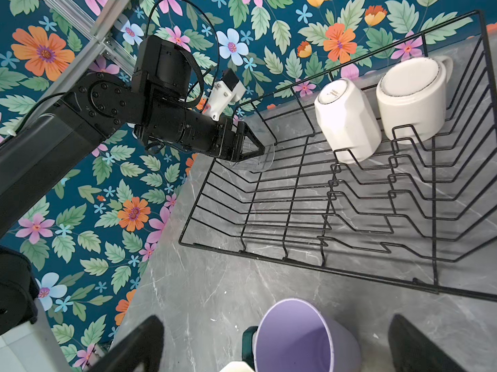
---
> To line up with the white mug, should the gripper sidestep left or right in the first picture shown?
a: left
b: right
b
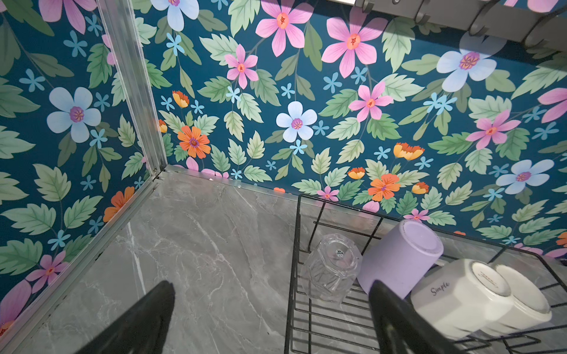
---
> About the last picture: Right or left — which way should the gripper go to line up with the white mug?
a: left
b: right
b
